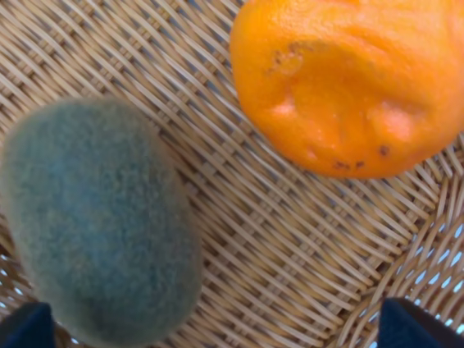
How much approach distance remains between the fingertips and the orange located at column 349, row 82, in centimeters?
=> 2.9
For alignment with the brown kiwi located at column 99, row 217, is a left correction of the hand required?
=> Yes
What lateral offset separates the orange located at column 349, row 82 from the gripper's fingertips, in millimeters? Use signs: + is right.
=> 35
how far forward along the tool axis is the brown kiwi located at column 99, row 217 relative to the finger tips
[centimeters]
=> 0.9
